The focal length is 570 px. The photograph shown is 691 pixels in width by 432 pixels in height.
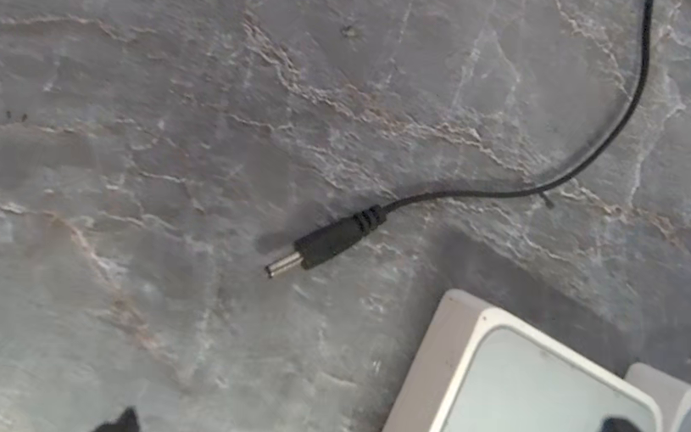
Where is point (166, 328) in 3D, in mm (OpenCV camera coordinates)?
(-46, 26, 153)

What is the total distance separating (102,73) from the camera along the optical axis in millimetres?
142

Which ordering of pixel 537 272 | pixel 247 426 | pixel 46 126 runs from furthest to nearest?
pixel 537 272 > pixel 247 426 > pixel 46 126

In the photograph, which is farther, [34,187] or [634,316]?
[634,316]

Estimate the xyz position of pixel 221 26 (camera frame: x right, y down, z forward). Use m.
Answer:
(-0.033, -0.048, 0.148)

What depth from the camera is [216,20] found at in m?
0.148

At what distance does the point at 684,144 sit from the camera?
0.640 feet

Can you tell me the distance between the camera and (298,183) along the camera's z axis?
159 millimetres

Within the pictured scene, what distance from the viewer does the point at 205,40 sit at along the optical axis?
148 millimetres

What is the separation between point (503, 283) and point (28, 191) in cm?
13.4

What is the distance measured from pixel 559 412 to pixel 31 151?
0.151 metres

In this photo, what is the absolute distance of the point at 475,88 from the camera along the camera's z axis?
17.1 centimetres

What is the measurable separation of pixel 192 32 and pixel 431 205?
3.21 inches

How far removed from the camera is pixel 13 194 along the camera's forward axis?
13.9 cm

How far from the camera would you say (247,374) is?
0.526 ft

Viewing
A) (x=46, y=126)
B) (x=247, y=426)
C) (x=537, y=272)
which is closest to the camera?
(x=46, y=126)

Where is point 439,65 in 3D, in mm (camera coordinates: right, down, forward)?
(28, -43, 167)

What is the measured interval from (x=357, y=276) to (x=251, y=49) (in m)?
0.066

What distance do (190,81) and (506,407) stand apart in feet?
0.379

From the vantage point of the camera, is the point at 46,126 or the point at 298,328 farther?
the point at 298,328

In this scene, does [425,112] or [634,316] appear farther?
[634,316]

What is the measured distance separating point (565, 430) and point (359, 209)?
7.9 cm

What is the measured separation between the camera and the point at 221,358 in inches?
6.21
